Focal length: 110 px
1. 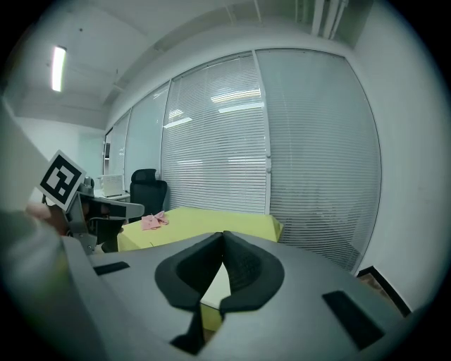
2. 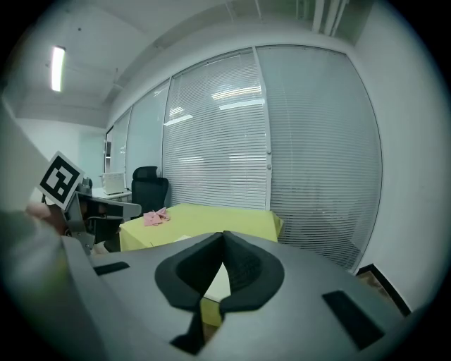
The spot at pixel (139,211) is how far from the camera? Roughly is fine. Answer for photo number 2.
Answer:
17 centimetres
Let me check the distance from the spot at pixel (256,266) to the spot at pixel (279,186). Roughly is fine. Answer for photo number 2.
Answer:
75 centimetres
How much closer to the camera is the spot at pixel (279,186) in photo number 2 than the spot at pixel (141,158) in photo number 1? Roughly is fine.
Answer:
47 centimetres
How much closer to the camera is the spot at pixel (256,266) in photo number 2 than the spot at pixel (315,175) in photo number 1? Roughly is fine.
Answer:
56 centimetres
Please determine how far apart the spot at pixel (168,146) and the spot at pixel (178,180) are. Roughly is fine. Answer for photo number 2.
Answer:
39 centimetres
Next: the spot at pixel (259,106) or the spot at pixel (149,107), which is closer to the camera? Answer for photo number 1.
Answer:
the spot at pixel (259,106)
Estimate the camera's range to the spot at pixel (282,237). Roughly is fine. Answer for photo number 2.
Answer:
71 centimetres
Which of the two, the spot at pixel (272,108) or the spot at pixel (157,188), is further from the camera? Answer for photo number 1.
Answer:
the spot at pixel (157,188)
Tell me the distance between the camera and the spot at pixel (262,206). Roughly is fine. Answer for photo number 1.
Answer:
73 centimetres
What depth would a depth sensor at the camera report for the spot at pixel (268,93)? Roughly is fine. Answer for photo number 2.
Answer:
69 centimetres
